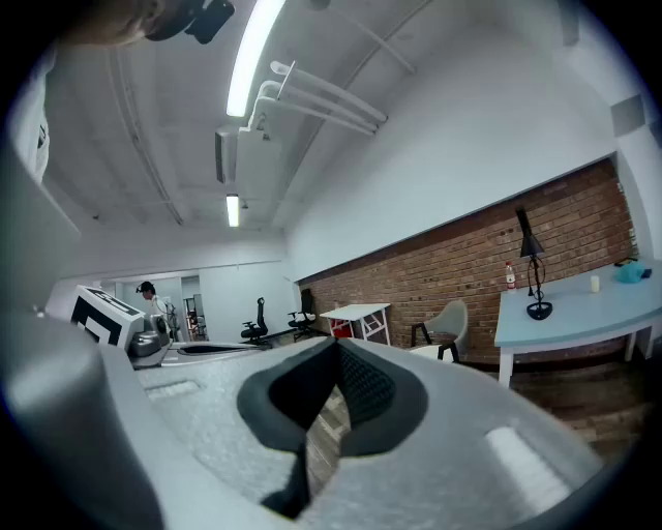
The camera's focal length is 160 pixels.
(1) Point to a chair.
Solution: x=450, y=322
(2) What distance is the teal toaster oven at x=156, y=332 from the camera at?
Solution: I'd need a view that shows the teal toaster oven, and this one doesn't.
